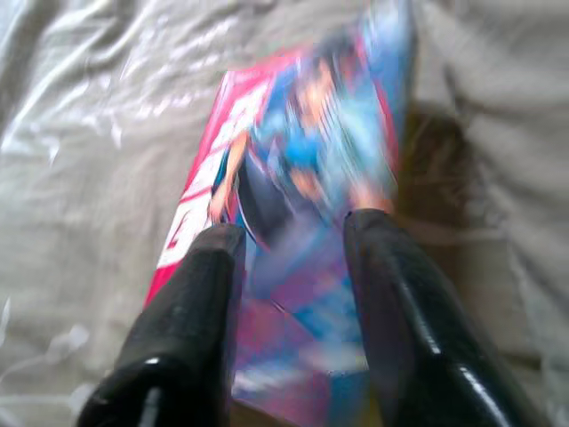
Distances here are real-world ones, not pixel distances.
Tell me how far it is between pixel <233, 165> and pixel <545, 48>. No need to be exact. around 0.16 metres
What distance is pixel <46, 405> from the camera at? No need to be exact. around 0.22 metres
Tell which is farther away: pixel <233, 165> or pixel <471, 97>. pixel <233, 165>
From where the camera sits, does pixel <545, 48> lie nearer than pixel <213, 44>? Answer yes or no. yes
